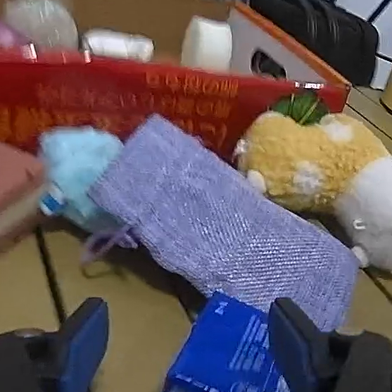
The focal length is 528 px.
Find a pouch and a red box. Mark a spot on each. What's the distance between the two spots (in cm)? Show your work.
Pouch: at (219, 222), depth ≈ 23.5 cm
Red box: at (96, 105), depth ≈ 30.0 cm
Difference in the image plane ≈ 9.2 cm
Depth difference = 30.0 - 23.5 = 6.5 cm
Total distance = √(difference in the image plane² + depth difference²) = √(9.2² + 6.5²) = 11.3 cm
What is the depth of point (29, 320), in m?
0.20
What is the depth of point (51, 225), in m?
0.26
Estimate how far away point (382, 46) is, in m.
1.33
